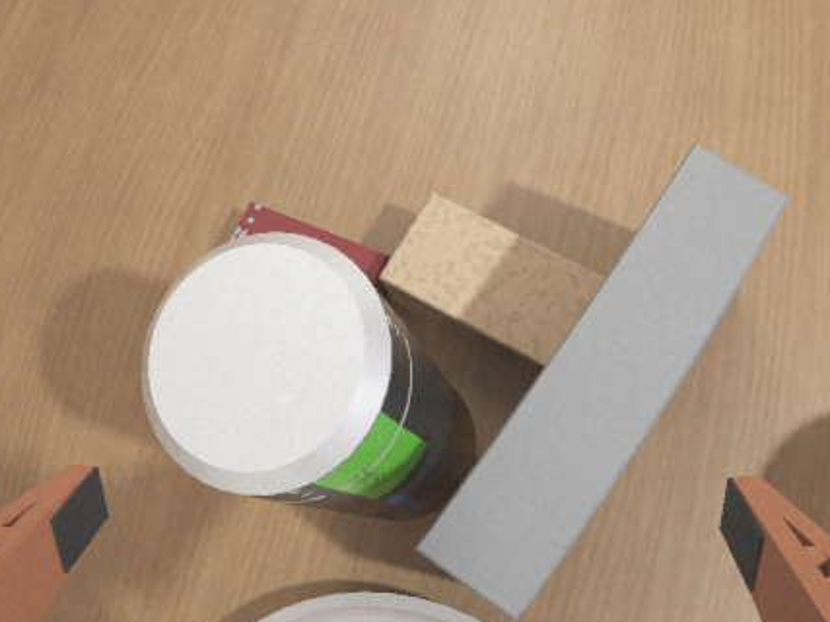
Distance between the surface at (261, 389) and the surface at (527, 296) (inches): 4.9 in
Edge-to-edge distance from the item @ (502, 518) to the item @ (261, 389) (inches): 0.4 in
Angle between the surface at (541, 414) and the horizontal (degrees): 0°
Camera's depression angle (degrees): 70°
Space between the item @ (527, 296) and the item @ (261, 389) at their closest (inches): 0.6 in
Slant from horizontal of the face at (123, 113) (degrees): 0°
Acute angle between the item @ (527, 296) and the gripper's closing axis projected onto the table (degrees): 31°
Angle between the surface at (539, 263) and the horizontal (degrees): 0°
